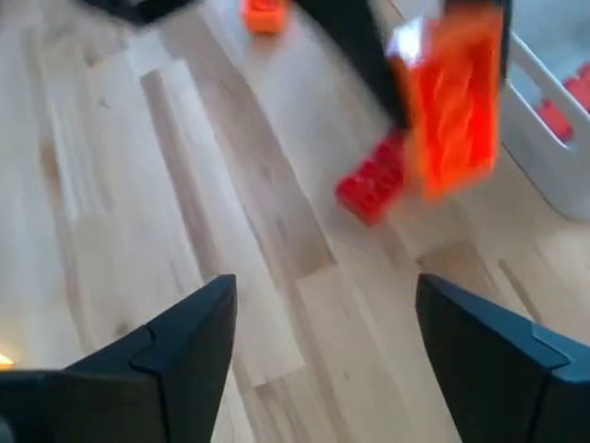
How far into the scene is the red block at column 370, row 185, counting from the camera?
about 25.5 cm
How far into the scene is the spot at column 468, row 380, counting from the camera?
about 7.9 cm
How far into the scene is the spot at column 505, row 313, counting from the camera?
about 8.1 cm
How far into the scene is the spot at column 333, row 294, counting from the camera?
about 25.5 cm
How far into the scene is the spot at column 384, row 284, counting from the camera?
about 25.1 cm
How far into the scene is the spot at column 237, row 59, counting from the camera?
about 34.0 cm
